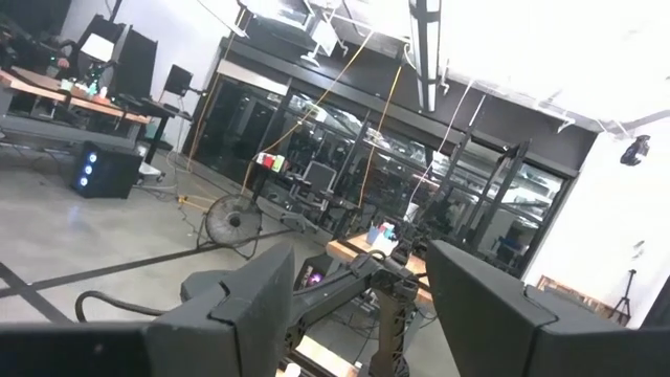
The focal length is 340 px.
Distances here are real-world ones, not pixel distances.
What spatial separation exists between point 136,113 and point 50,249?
1625 mm

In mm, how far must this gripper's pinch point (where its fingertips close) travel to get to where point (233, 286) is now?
49

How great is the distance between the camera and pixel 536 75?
12.338 feet

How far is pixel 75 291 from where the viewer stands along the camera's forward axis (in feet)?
6.387

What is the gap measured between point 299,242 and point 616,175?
3903mm

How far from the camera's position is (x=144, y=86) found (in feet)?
11.776

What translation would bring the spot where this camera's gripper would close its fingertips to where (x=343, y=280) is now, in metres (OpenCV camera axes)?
(0.000, 0.116, 0.410)

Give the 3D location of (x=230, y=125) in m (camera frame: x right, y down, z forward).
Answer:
(-1.648, -1.033, 5.253)

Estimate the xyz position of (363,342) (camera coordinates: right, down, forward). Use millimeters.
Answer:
(196, 1108, 2479)

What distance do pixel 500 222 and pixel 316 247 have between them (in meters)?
2.523

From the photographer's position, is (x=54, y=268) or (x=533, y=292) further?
(x=54, y=268)

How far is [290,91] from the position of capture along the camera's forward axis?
202.59 inches

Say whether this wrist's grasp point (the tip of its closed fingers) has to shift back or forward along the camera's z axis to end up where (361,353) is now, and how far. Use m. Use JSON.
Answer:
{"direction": "forward", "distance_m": 2.227}

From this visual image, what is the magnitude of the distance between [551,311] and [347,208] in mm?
4497

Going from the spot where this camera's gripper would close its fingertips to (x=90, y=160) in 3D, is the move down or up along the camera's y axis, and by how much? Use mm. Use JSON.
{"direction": "up", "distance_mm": 302}

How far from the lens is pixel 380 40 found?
182.62 inches

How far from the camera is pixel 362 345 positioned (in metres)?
2.448

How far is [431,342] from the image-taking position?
334.7 centimetres

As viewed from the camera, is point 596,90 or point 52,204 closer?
point 52,204

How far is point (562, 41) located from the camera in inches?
120.00

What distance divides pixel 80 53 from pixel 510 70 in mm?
4408

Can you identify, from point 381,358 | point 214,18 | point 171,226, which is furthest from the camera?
point 214,18

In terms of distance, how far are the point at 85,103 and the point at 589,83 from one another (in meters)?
4.842

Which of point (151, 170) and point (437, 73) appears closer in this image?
point (437, 73)

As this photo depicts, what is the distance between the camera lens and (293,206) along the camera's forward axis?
5.184 m

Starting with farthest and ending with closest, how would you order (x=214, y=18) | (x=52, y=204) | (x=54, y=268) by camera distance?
(x=214, y=18) > (x=52, y=204) > (x=54, y=268)

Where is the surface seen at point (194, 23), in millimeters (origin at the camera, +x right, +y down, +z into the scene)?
(-1916, -2255, 4510)
